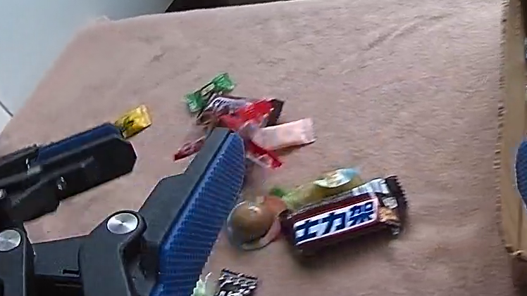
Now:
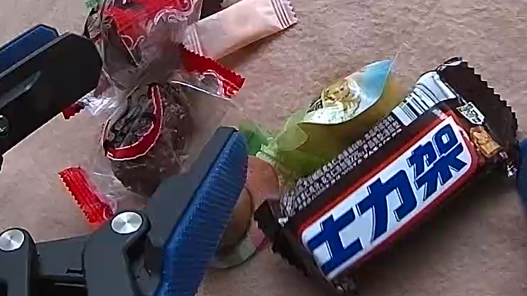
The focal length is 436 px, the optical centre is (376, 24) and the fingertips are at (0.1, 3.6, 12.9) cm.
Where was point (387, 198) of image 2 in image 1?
[334, 220]
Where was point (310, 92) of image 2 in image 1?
[315, 175]
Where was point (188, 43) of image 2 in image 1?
[255, 139]
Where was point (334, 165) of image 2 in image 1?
[317, 203]
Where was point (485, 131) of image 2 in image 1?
[392, 210]
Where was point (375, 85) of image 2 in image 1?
[347, 177]
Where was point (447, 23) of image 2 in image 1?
[386, 157]
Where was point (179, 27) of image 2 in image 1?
[253, 130]
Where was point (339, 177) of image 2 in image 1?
[317, 207]
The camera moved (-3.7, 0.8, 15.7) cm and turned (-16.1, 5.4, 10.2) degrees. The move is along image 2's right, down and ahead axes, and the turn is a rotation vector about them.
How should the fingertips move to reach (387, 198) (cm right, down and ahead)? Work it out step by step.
In image 1: (334, 220)
Lens distortion: too large to triangulate
Depth ≈ 10.5 cm
Right of the camera ≈ 0.3 cm
Down from the camera ≈ 4.5 cm
From the fingertips = (right, down, depth) - fingertips = (0.3, 4.5, 10.5) - (0.1, 3.6, 12.9) = (0.2, 0.9, -2.4) cm
Would closing now pinch that exact spot? maybe
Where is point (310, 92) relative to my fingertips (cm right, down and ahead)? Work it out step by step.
In image 1: (315, 175)
Lens distortion: too large to triangulate
Depth ≈ 15.3 cm
Right of the camera = (x - centre x) · depth / focal length = (310 - 376) · 15.3 / 436 = -2.3 cm
Down from the camera = (y - centre y) · depth / focal length = (92 - 24) · 15.3 / 436 = 2.4 cm
From the fingertips = (right, down, depth) - fingertips = (-2.3, 2.4, 15.3) - (0.1, 3.6, 12.9) = (-2.4, -1.2, 2.4) cm
Would closing now pinch that exact spot? no
